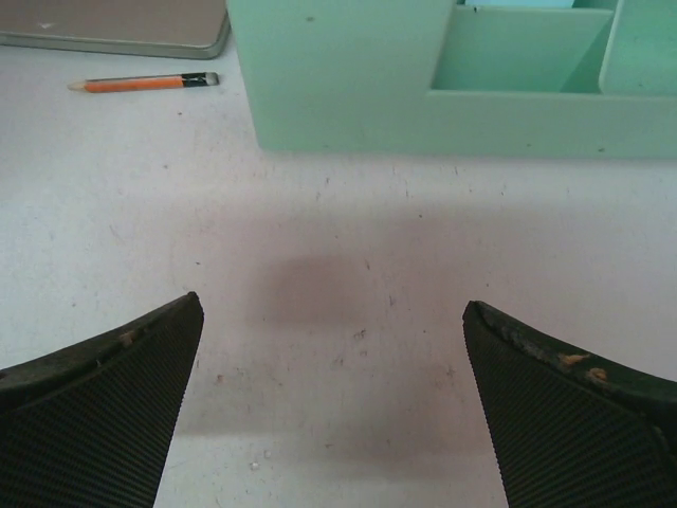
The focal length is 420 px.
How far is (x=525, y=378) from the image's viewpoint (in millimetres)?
100

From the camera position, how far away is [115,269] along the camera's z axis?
7.73 inches

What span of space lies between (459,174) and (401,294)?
78 mm

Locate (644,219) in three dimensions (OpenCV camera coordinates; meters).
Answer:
(0.162, -0.020, 0.218)

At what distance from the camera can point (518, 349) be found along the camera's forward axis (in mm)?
105

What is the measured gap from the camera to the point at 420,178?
0.224m

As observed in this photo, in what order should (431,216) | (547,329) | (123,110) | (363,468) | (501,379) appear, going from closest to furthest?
(501,379)
(363,468)
(547,329)
(431,216)
(123,110)

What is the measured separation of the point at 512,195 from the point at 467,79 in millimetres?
64

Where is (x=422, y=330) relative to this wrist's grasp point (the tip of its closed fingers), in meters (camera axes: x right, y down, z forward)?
(0.040, 0.015, 0.039)

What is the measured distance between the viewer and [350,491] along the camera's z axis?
161 millimetres

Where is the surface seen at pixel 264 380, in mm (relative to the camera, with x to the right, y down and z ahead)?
(-31, 52, 177)

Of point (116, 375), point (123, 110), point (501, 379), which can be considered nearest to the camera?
point (116, 375)

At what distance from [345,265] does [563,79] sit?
0.475ft

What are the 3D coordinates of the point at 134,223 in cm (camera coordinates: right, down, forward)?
(-10.1, -1.7, 20.7)

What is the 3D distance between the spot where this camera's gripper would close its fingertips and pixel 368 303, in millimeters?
47

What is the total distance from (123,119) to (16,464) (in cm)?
21.5

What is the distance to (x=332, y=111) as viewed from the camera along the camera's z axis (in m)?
0.196

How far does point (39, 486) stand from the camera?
2.79 inches

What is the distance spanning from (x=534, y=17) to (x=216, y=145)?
166mm

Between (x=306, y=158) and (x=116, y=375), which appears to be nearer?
(x=116, y=375)

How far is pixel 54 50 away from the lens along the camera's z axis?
0.839ft

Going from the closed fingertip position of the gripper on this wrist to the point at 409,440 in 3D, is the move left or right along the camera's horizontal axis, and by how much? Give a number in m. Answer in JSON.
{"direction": "right", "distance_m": 0.031}

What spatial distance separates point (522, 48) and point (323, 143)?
0.104 metres

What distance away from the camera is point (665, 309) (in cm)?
19.7

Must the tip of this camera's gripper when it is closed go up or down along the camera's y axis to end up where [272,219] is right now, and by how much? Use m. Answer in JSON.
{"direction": "up", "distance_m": 0.037}

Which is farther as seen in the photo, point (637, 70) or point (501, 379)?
point (637, 70)

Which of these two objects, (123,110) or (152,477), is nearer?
(152,477)
